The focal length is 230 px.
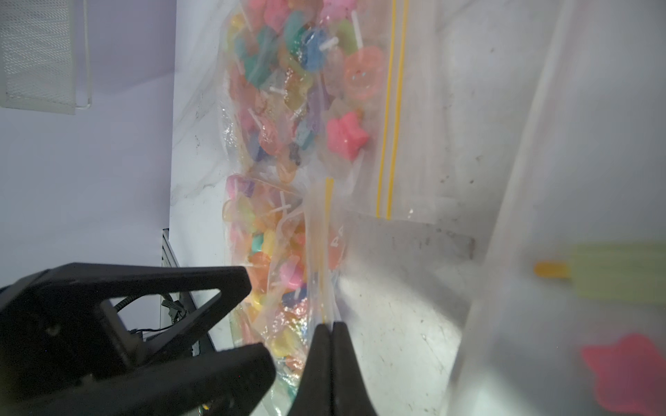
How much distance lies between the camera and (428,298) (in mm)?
108

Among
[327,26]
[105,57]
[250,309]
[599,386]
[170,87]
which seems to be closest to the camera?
[599,386]

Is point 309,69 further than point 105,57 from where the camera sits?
No

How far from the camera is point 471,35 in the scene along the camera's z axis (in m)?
0.092

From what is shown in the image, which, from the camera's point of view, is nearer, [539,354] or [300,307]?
[539,354]

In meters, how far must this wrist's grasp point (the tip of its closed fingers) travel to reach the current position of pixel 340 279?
0.054

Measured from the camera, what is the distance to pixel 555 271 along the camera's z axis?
0.074 m

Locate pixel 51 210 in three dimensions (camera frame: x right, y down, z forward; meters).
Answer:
(-0.500, 0.014, 0.421)

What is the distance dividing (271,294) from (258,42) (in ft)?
0.579

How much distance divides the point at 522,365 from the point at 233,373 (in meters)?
0.098

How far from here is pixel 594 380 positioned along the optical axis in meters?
0.069

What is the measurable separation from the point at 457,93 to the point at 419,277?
0.077 metres

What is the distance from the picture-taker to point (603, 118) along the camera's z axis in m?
0.067

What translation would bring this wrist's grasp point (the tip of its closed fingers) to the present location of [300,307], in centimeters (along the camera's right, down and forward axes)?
(-1.9, 1.3, 5.7)

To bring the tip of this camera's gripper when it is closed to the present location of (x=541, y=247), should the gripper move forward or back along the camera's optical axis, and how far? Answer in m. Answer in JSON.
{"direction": "back", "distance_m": 0.018}

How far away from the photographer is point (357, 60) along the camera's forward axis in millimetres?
119

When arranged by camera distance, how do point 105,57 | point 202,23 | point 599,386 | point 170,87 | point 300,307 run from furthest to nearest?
point 170,87
point 105,57
point 202,23
point 300,307
point 599,386

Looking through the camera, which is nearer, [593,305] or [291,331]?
[593,305]

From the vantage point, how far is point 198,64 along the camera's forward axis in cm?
34.0

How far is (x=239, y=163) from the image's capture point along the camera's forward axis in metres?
0.237

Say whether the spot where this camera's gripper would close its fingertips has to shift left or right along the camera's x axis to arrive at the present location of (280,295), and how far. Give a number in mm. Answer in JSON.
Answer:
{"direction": "left", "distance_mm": 33}

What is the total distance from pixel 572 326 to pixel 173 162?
0.557 m

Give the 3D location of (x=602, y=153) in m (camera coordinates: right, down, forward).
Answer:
(0.079, -0.013, 0.067)

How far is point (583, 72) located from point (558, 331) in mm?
75

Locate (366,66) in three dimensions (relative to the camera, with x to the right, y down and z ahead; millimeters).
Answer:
(19, -64, 116)

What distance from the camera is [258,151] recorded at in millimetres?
203

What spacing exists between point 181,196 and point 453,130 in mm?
466
